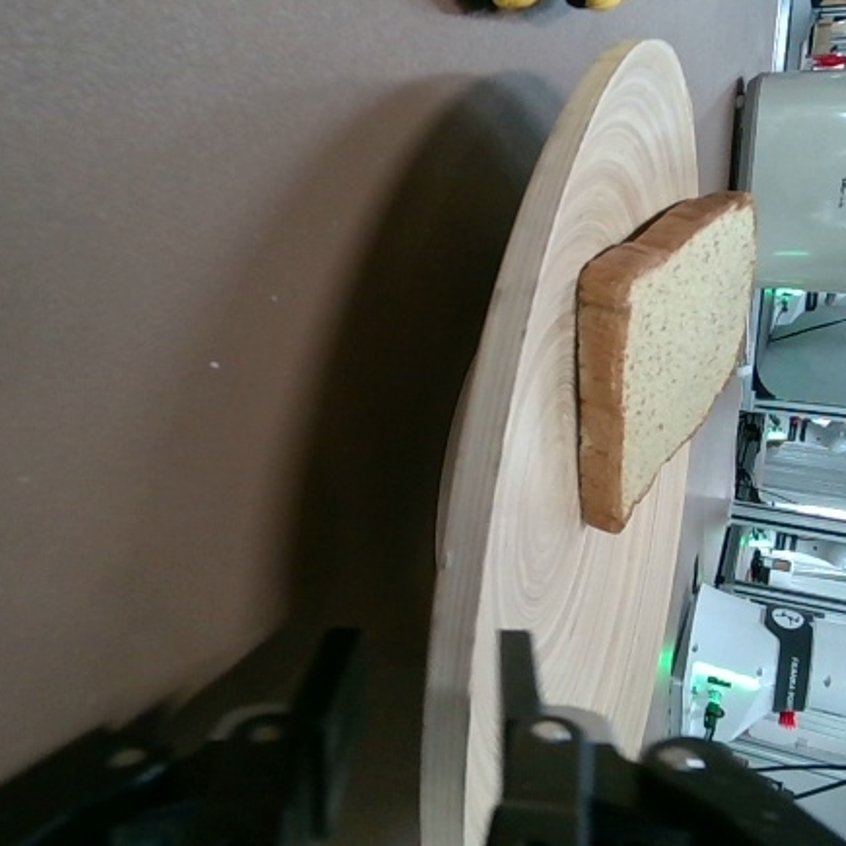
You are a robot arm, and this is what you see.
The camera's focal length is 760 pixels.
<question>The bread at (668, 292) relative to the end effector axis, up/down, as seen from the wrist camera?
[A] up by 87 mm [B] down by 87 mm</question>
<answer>A</answer>
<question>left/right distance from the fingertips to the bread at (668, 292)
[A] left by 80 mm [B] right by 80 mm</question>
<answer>B</answer>
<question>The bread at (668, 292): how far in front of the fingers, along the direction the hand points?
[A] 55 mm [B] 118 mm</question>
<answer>B</answer>
